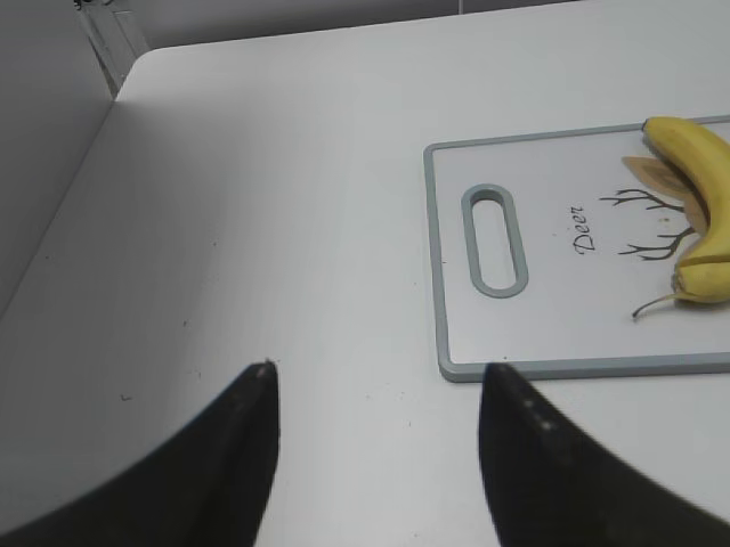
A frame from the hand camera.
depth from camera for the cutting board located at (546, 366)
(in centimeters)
34.9cm
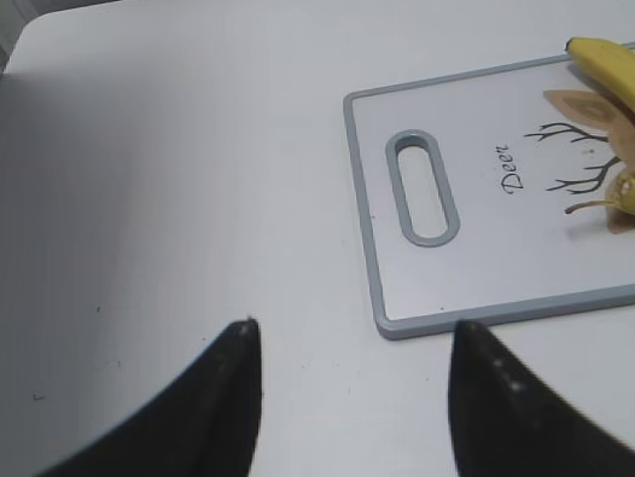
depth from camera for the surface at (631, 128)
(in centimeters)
41.6cm
